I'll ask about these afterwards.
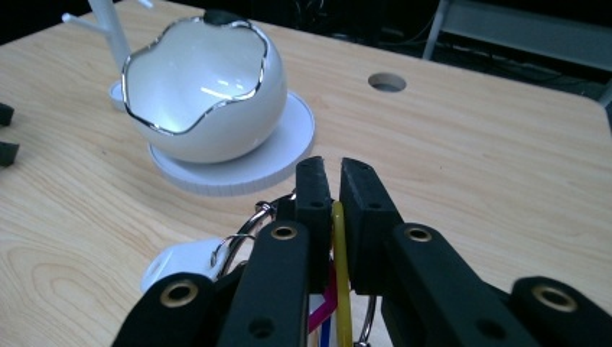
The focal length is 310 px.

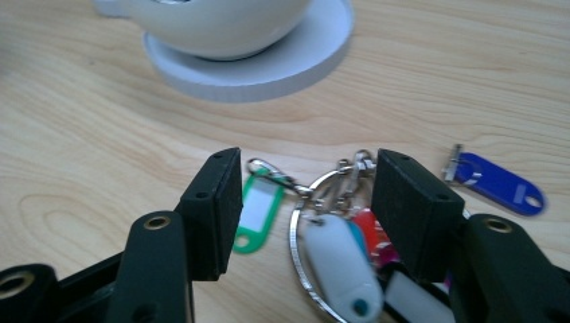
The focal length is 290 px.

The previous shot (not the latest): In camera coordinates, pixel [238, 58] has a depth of 30.9 centimeters.
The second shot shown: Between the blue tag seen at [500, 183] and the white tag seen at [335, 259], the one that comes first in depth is the white tag.
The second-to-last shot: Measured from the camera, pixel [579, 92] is 154.7 centimeters away.
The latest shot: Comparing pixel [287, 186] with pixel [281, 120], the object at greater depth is pixel [281, 120].
